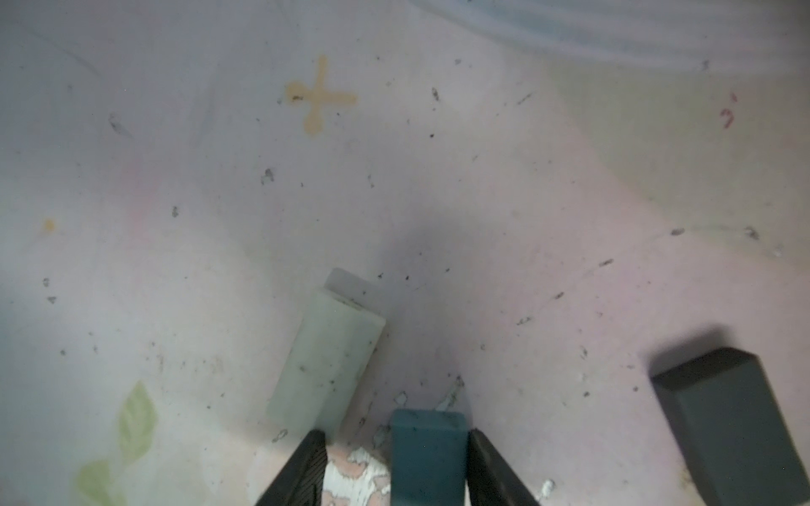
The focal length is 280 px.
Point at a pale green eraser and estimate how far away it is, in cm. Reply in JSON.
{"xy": [341, 329], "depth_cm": 9.0}
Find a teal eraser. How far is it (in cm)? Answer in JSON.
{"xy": [428, 459], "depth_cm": 8.9}
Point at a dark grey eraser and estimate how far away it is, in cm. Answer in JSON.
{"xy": [715, 396], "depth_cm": 8.3}
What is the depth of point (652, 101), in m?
0.086
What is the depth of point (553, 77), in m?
0.088
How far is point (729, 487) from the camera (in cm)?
8.5
